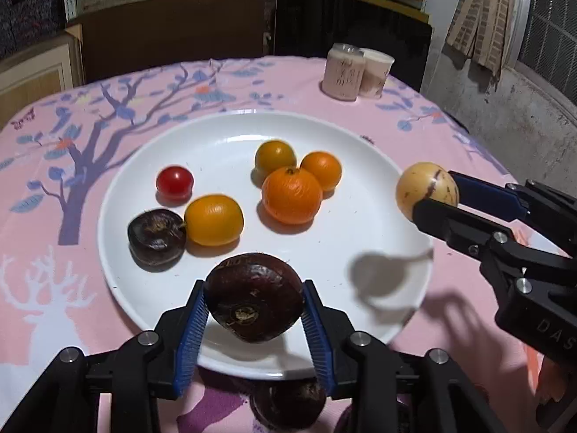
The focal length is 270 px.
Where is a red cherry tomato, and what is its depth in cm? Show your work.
Location: (174, 182)
Edges: (170, 199), (179, 166)
Size in the image = √((179 - 170)² + (199 - 166)²) = 34 px
Physical size ≈ 2.8 cm
Depth = focal length × physical size / size in the image = 270 × 2.8 / 34 = 22.2 cm
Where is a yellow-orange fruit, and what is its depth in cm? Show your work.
Location: (214, 220)
Edges: (186, 225), (243, 216)
Size in the image = √((243 - 186)² + (225 - 216)²) = 58 px
Physical size ≈ 3.9 cm
Depth = focal length × physical size / size in the image = 270 × 3.9 / 58 = 18.2 cm
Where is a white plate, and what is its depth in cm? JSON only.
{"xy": [213, 130], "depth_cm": 26.6}
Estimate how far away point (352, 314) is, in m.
0.163
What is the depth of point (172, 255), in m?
0.174
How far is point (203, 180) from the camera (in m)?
0.242
